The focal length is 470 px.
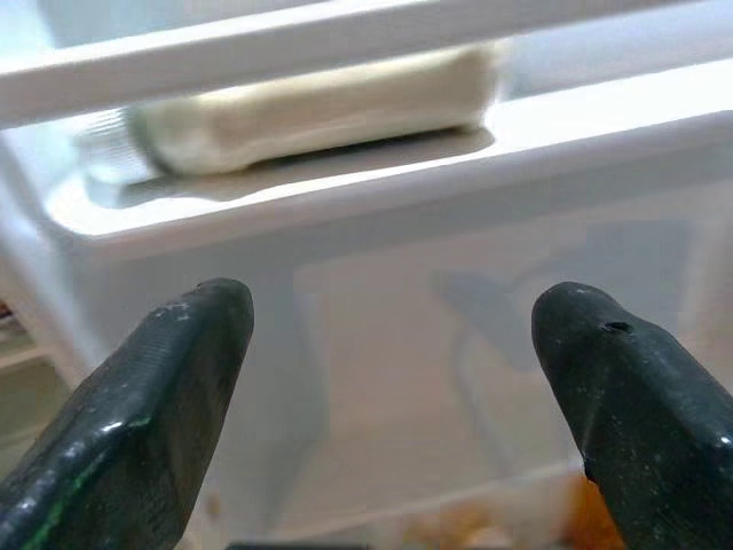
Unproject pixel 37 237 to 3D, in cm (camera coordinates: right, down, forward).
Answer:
(-8.4, -0.9, 11.8)

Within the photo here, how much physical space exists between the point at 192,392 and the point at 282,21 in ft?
0.26

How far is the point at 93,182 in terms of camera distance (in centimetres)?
13.4

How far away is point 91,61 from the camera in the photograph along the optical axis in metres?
0.10

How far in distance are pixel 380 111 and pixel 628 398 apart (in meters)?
0.09

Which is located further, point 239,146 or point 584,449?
point 239,146

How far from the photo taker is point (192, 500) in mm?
74

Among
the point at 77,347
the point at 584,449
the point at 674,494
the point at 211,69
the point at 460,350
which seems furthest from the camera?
the point at 460,350

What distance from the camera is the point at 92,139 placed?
12.4 centimetres

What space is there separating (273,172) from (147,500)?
0.322ft

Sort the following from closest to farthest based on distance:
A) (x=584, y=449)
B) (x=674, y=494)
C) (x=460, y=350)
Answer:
(x=674, y=494) < (x=584, y=449) < (x=460, y=350)

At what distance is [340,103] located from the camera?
4.84 inches

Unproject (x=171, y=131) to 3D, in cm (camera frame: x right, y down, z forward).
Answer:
(-5.2, -3.8, 12.4)

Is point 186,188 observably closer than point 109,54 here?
No

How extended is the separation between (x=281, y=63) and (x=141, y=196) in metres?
0.06

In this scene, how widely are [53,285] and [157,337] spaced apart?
76 millimetres

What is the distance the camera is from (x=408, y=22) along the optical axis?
0.11m

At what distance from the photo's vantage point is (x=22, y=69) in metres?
0.10

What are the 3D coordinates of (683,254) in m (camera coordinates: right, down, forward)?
(0.161, -0.009, 0.238)

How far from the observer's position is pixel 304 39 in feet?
0.34

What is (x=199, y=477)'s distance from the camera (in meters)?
0.08

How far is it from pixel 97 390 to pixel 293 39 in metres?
0.08

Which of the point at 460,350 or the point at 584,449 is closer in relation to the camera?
the point at 584,449
